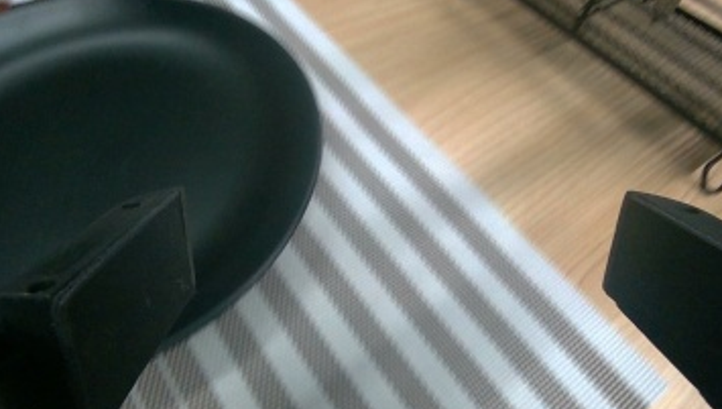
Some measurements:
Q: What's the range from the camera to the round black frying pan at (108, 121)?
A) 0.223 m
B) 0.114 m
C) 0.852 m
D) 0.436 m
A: A
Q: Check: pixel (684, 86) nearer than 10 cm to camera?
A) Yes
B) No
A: B
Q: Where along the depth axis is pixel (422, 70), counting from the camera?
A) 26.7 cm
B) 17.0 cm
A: A
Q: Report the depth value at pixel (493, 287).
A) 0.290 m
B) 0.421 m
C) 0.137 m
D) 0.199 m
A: D
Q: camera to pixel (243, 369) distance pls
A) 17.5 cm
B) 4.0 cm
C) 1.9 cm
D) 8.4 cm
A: A
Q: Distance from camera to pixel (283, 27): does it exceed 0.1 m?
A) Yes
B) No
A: A
